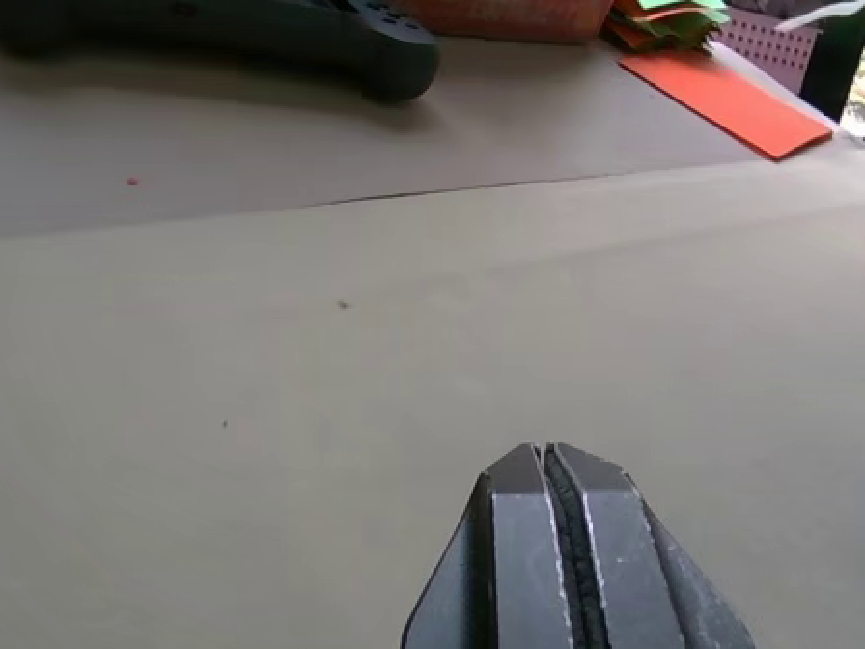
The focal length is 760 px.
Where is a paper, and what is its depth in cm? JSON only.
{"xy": [709, 87], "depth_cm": 60.5}
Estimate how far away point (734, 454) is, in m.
0.282
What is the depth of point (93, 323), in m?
0.227
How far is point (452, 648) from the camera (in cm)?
6.6
